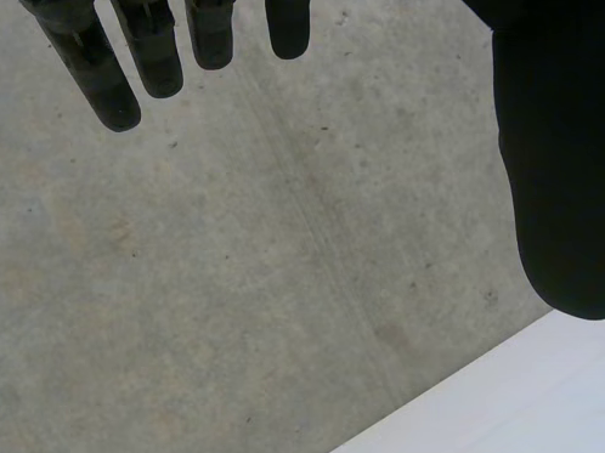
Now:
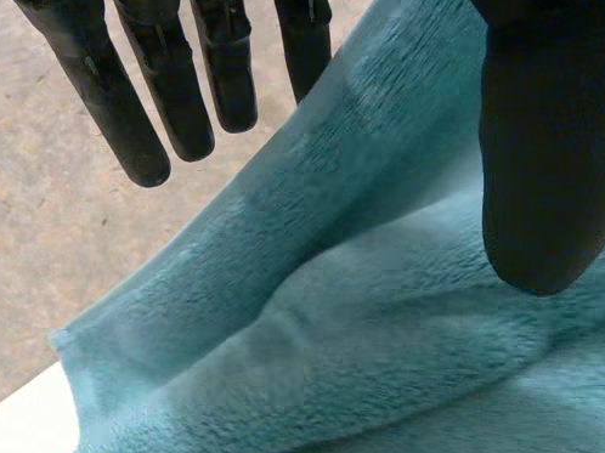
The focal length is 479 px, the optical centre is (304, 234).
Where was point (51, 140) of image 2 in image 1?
[220, 353]
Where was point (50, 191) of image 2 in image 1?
[213, 393]
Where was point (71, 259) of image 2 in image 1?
[219, 449]
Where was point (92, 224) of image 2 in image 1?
[240, 421]
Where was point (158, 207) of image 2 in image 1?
[292, 410]
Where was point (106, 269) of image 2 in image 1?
out of view
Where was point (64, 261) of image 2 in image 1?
[214, 451]
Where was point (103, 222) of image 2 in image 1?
[248, 421]
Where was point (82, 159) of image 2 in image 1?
[239, 369]
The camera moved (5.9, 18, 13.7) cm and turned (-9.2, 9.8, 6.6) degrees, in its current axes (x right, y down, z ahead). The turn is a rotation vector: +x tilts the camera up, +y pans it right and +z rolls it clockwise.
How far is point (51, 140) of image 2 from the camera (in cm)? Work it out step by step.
Same point in image 1: (220, 353)
Lens distortion: small
With the camera's turn undone = (220, 353) rotated by (9.2, -9.8, -6.6) degrees = (146, 291)
Shift in y = 291 - 140 = 151 px
Pixels from centre = 291 - 234 = 57 px
Depth = (focal length * move down - pixels from centre * move ahead) / shift = (479 * 18 - 57 * 13.7) / 151 = (8622 - 780.9) / 151 = 7841.1 / 151 = 51.9 cm
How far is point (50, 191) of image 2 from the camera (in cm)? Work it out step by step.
Same point in image 1: (213, 393)
Lens distortion: small
With the camera's turn undone = (213, 393) rotated by (9.2, -9.8, -6.6) degrees = (145, 330)
Shift in y = 330 - 191 = 139 px
Pixels from centre = 330 - 234 = 96 px
Depth = (focal length * move down - pixels from centre * move ahead) / shift = (479 * 18 - 96 * 13.7) / 139 = (8622 - 1315.2) / 139 = 7306.8 / 139 = 52.6 cm
